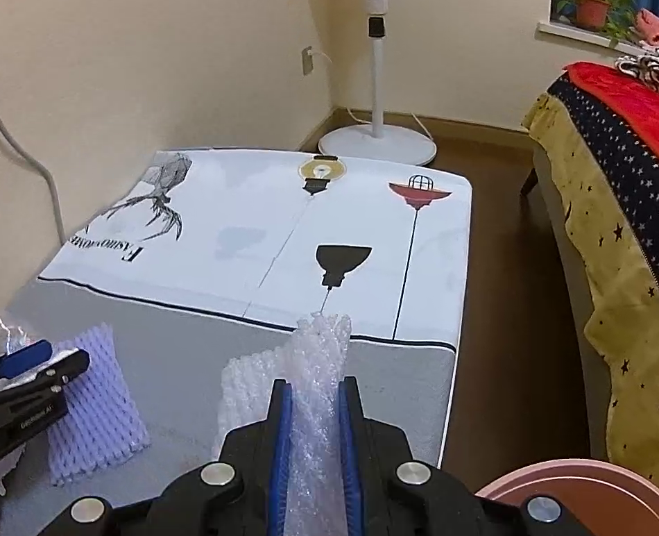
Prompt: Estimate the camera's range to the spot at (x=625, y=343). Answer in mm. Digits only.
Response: 406

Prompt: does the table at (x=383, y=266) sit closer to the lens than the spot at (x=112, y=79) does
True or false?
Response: True

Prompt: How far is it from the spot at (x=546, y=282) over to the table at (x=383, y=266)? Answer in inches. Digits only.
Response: 28.4

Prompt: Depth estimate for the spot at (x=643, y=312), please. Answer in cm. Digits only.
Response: 37.6

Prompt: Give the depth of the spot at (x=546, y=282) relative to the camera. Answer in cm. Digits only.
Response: 95.4

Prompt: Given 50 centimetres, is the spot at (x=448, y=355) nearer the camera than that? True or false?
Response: True

